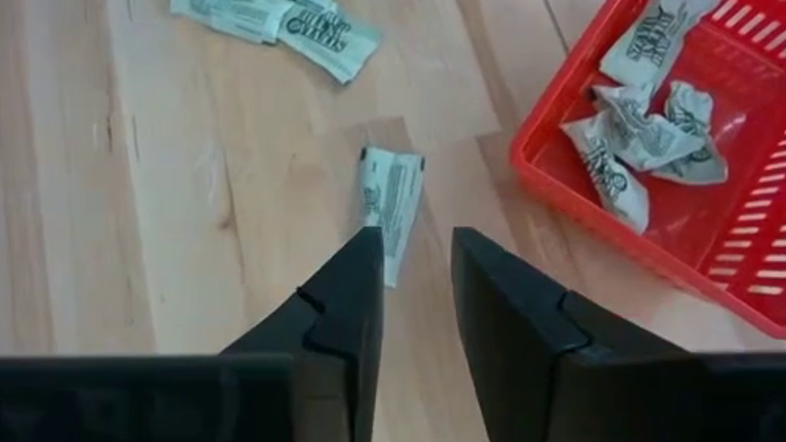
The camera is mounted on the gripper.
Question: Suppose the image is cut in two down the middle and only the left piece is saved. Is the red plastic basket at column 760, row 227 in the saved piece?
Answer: no

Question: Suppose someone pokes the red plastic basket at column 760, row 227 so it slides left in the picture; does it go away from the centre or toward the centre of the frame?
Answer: toward the centre

